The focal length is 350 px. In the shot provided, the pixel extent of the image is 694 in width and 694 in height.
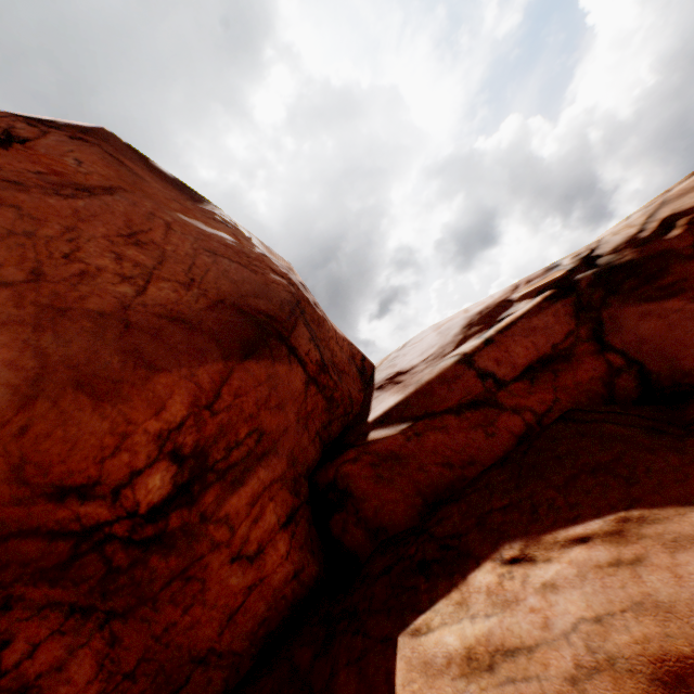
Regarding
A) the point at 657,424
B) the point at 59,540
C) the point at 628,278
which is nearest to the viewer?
the point at 59,540

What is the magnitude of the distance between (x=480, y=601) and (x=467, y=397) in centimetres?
373

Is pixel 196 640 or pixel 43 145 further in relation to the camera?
pixel 43 145

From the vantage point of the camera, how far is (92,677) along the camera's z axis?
4496 millimetres

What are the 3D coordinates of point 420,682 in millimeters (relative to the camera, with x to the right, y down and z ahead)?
(775, 3553, 3674)

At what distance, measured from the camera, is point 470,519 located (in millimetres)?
5391

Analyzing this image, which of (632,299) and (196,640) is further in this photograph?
(632,299)

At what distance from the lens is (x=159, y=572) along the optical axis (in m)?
4.93

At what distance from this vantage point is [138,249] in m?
6.35

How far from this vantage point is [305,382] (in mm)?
7422

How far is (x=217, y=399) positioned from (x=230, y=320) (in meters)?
1.68

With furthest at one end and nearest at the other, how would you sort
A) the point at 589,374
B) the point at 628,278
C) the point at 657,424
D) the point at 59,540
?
the point at 628,278
the point at 589,374
the point at 657,424
the point at 59,540

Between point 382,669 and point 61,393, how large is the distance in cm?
505

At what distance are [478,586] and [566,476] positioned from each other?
85.8 inches

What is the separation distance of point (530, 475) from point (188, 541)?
17.6 ft

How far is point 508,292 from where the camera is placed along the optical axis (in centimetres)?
988

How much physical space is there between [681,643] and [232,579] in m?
5.36

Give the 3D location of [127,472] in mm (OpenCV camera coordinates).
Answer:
(-2882, 1644, 4555)

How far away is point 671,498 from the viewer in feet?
14.1

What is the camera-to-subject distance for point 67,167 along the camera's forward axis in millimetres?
6809

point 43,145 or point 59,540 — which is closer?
point 59,540

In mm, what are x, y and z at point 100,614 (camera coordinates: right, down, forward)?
(-3271, 3545, 4602)

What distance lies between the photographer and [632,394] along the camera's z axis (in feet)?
21.1
